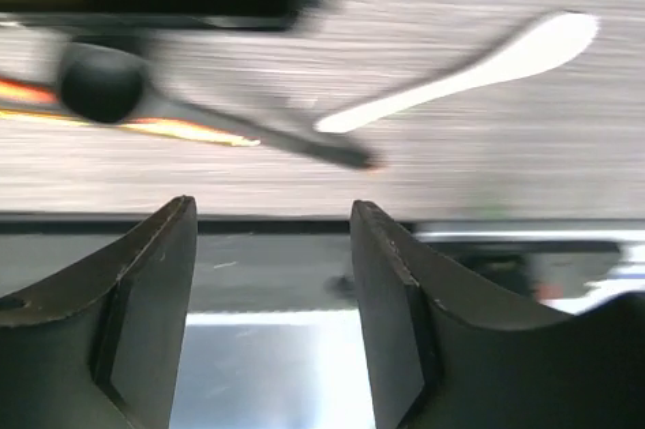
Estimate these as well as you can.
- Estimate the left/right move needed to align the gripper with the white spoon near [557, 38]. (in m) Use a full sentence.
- Relative to the jaws, the side-to-side position of the white spoon near [557, 38] is 0.128 m right.
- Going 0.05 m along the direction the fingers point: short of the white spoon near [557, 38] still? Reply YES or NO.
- YES
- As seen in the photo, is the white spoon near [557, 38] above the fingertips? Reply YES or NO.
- YES.
